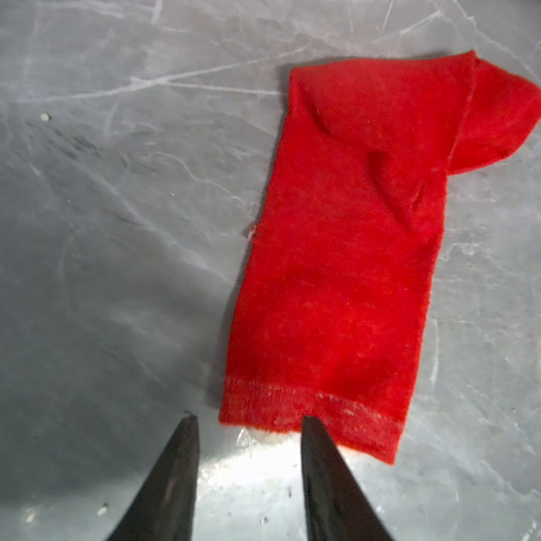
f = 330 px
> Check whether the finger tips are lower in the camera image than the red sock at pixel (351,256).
yes
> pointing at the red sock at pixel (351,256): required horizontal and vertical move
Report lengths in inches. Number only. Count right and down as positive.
[1.6, -0.8]
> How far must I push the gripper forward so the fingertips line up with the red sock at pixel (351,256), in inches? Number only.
2.5
